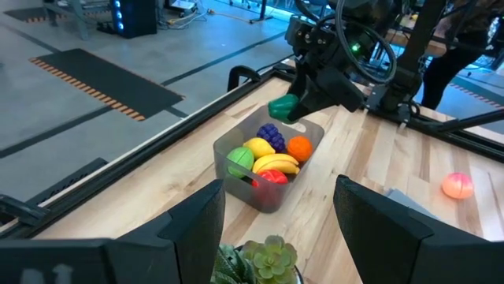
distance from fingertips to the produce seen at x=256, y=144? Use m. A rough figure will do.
0.38
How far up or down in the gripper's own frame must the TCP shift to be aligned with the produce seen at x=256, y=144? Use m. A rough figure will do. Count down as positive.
0.11
